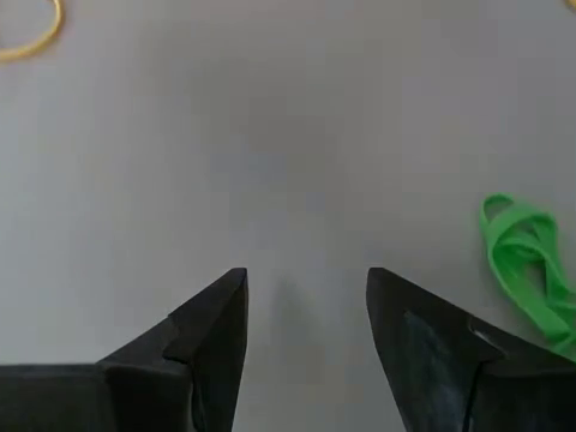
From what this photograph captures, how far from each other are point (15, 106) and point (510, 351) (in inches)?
8.55

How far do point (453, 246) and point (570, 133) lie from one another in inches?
2.55

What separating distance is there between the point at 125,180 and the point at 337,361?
113mm

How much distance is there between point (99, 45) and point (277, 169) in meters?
0.113

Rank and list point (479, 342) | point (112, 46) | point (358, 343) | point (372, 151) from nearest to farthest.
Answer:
point (479, 342), point (358, 343), point (372, 151), point (112, 46)

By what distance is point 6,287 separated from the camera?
154 mm

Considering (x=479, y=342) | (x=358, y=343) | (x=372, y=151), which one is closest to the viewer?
(x=479, y=342)

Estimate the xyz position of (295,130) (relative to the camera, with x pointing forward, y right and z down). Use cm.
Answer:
(16.3, 0.3, -3.6)

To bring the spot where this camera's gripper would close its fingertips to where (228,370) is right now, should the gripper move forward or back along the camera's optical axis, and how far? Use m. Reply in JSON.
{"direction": "back", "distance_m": 0.030}

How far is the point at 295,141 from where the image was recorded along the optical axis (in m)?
0.162

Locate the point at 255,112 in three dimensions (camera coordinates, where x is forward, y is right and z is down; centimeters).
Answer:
(16.7, -1.4, -4.5)

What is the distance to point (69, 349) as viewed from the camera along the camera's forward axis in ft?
0.474

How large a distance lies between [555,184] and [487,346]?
0.112m

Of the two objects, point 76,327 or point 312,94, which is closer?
point 76,327

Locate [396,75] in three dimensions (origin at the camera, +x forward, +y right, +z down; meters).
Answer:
(0.166, 0.046, -0.060)

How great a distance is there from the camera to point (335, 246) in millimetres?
148

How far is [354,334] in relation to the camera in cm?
13.8

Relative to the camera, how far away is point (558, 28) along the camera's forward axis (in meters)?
0.166

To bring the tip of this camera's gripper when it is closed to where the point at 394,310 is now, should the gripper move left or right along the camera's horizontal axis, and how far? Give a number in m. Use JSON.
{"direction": "right", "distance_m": 0.018}

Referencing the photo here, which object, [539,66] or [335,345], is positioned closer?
[335,345]

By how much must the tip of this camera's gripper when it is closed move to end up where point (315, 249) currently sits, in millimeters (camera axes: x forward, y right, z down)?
(38, 5, -8)

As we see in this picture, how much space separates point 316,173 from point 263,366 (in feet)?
0.249

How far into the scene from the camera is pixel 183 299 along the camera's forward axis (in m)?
0.147

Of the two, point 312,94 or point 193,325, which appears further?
point 312,94

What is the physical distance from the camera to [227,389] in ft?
0.261

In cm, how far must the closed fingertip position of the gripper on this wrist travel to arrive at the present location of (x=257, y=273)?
4.1

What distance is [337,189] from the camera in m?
0.154
